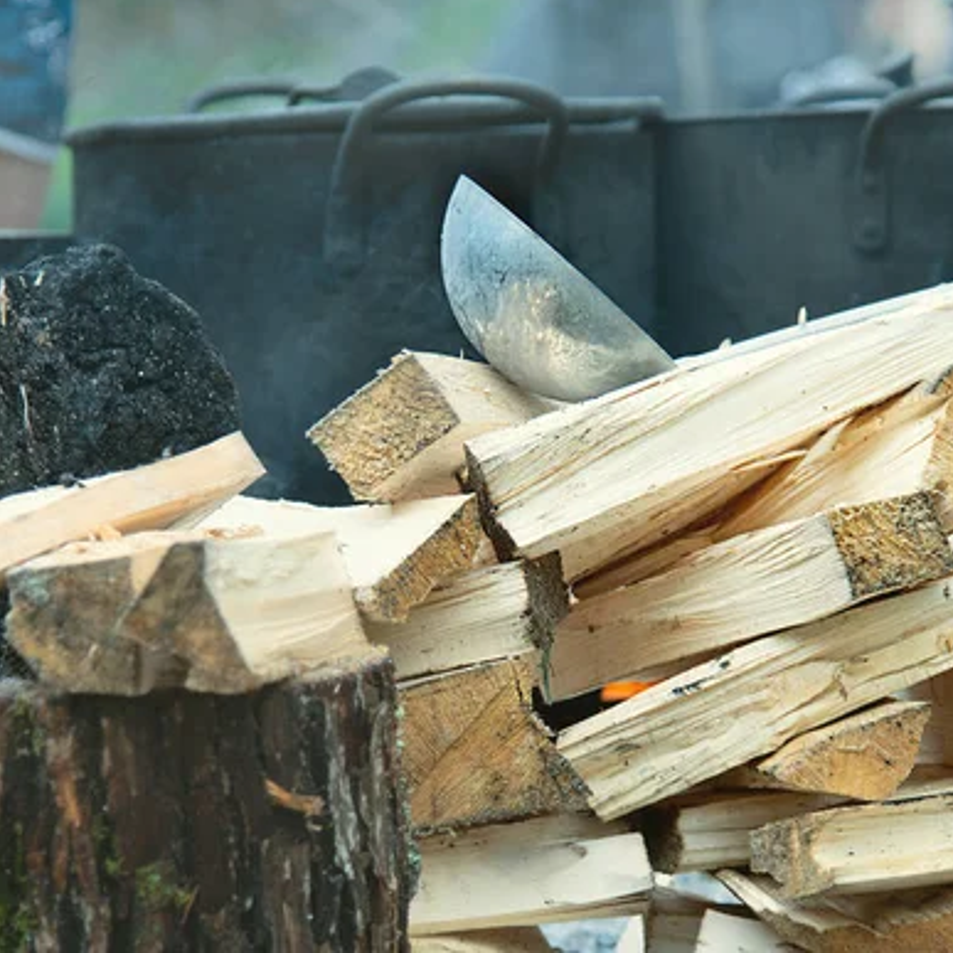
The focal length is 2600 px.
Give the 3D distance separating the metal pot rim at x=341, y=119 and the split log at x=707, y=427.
0.5 m.
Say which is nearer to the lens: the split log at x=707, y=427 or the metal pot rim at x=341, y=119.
The split log.
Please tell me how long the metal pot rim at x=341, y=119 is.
0.4 m.
